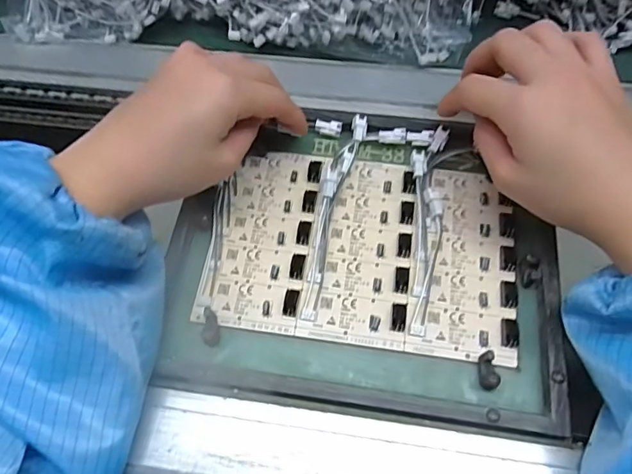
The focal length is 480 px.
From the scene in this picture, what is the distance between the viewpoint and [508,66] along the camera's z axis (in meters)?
0.269

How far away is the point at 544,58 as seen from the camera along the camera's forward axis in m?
0.253

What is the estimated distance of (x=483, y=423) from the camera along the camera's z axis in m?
0.257

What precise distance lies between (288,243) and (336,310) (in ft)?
0.181

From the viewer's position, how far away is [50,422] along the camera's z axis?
22.3 cm

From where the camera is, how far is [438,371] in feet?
0.915

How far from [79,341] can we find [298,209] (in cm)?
15.5

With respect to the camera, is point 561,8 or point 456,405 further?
point 561,8

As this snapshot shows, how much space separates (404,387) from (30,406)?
188 millimetres

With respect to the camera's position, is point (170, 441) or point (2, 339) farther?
point (170, 441)

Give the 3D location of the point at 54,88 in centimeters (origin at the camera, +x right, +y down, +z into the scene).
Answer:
(-20.8, -11.9, 38.6)

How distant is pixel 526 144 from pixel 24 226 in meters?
0.249

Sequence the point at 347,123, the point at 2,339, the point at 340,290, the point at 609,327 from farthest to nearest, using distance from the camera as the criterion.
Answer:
the point at 347,123 → the point at 340,290 → the point at 609,327 → the point at 2,339

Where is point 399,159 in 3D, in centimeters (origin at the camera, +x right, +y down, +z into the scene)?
(5.9, -5.5, 34.3)

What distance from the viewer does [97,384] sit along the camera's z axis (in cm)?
23.7

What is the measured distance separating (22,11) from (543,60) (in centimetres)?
40.0

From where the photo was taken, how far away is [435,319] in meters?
0.291

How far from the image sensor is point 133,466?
250mm

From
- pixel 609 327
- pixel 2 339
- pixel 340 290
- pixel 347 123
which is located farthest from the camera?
pixel 347 123

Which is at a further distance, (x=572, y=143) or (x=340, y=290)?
(x=340, y=290)

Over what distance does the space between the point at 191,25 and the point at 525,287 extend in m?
0.338

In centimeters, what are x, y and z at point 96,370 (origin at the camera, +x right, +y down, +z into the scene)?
(-10.7, 6.5, 23.6)

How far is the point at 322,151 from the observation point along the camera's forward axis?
349mm
